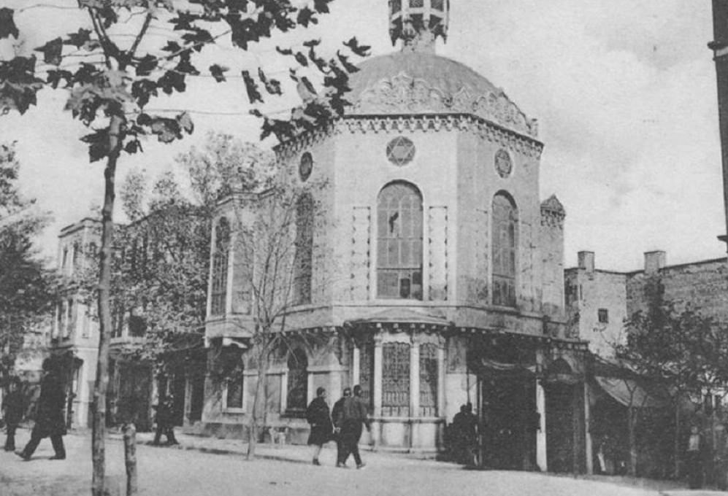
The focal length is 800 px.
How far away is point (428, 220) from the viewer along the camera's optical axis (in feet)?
81.1

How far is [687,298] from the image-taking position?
3832 centimetres

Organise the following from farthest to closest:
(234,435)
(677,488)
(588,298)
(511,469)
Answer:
(588,298) → (234,435) → (511,469) → (677,488)

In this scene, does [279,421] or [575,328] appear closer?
[279,421]

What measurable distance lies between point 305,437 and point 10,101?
19.7 m

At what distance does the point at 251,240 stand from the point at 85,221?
728 inches

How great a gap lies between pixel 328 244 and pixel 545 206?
8.69 m

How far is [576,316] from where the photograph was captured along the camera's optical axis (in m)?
42.3

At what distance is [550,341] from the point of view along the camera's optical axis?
87.5 ft

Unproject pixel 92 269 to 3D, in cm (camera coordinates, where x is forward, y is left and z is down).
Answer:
(3114, 1049, 83)

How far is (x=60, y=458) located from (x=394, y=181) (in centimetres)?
1349

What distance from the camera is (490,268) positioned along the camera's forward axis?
82.3 feet

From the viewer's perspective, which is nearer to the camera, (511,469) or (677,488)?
(677,488)

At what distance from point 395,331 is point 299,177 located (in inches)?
266

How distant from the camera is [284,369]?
25993mm

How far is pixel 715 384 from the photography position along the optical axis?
1710 cm

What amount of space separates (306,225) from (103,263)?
19.2m

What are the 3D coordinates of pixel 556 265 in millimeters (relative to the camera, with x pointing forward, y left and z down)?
(28382, -6817, 606)

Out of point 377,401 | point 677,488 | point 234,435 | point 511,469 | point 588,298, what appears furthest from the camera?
point 588,298

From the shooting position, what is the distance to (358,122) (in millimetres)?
25268

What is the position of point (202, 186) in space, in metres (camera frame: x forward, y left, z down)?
(28.57, 5.72, -2.19)

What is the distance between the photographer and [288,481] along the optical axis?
44.7 feet

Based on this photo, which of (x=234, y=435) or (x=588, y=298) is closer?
(x=234, y=435)
